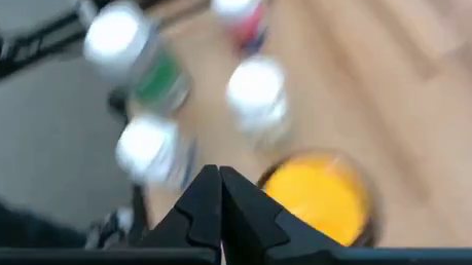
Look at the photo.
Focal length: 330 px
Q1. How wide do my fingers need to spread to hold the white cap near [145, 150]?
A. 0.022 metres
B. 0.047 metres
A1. B

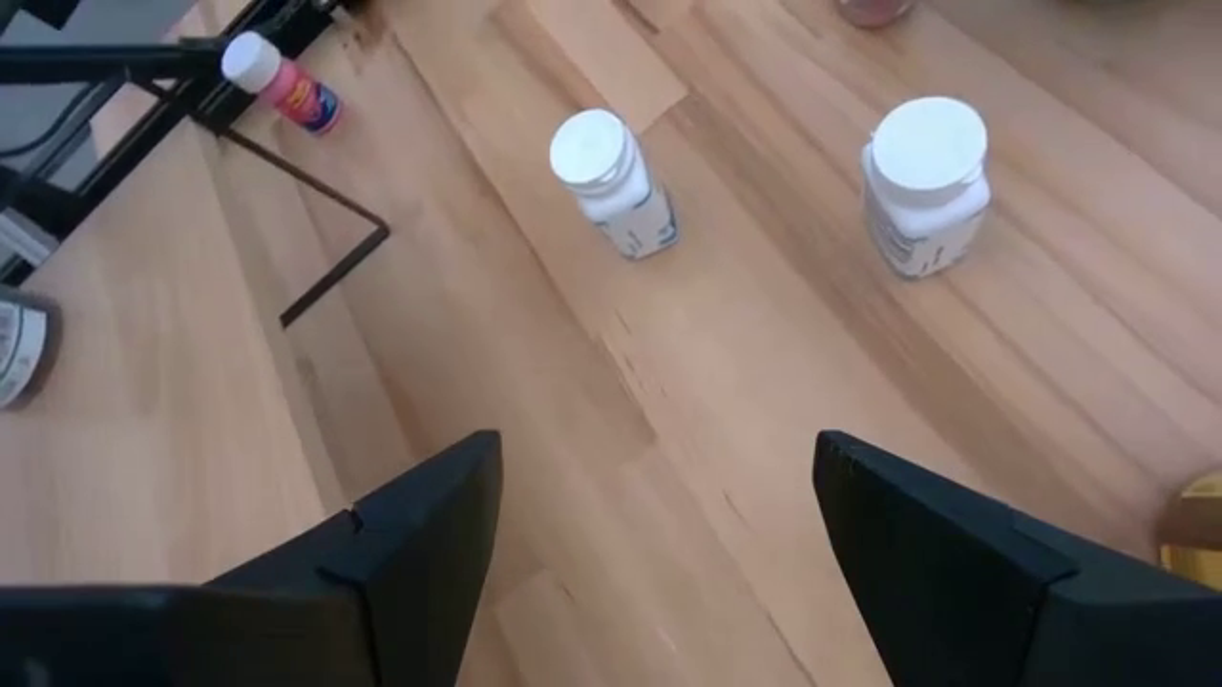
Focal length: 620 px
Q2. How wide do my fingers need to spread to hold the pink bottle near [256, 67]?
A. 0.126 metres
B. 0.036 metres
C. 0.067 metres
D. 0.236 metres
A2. B

